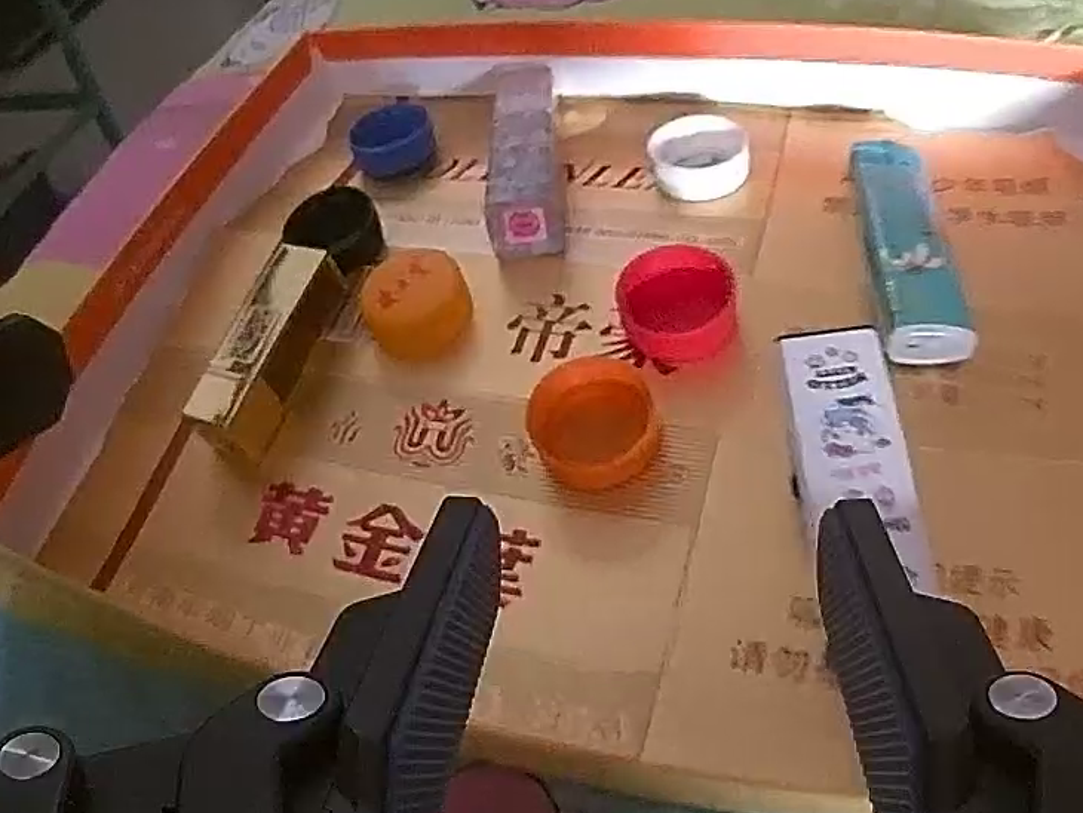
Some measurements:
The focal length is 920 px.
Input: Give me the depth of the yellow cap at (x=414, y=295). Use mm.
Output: It's about 238 mm away.
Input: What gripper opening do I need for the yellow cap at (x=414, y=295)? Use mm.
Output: It's about 30 mm across.
